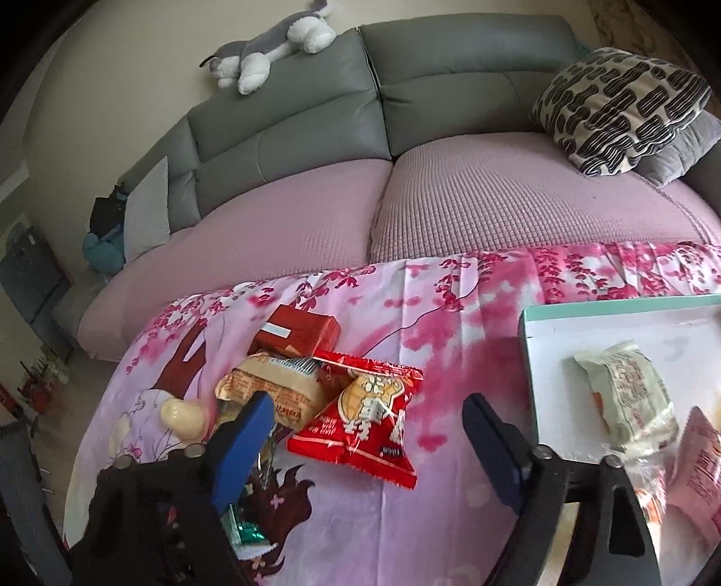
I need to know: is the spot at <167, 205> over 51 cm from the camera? yes
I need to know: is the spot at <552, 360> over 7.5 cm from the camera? yes
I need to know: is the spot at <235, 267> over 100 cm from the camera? no
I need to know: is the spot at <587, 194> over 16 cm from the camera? yes
